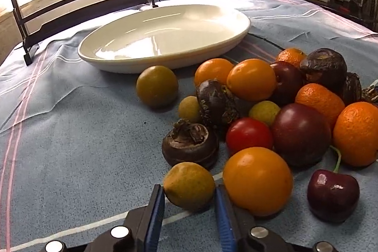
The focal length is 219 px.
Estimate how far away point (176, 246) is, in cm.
10.8
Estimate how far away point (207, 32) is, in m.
0.32
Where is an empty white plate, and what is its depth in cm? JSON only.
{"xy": [167, 38], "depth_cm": 31.7}
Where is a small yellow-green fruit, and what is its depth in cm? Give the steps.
Pixel: (189, 186)
Edges: (178, 206), (200, 165)
Span in pixels = √((200 − 178)² + (206 − 165)²) = 47 px
Actual span ≈ 2.5 cm
Depth = focal length × actual span / span in pixels = 219 × 2.5 / 47 = 11.6 cm
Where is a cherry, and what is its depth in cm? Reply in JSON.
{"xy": [332, 196], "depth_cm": 8.5}
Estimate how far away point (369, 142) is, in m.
0.10
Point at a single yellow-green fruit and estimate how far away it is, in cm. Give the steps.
Pixel: (157, 87)
Edges: (135, 87), (178, 87)
Span in pixels = 178 − 135 = 43 px
Actual span ≈ 3.8 cm
Depth = focal length × actual span / span in pixels = 219 × 3.8 / 43 = 19.4 cm
